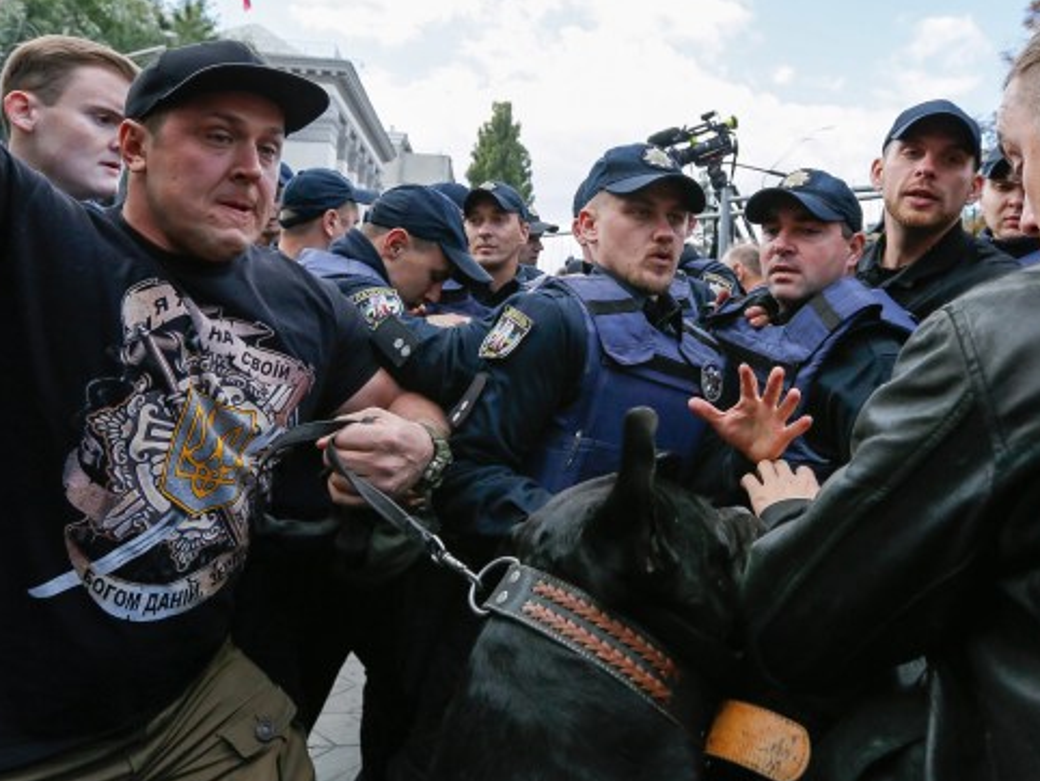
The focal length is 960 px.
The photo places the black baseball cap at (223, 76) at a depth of 43.2 inches.
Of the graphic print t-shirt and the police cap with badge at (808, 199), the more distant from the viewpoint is the police cap with badge.
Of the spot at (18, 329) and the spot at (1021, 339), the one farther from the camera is the spot at (18, 329).
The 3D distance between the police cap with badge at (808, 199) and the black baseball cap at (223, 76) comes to 46.0 inches.
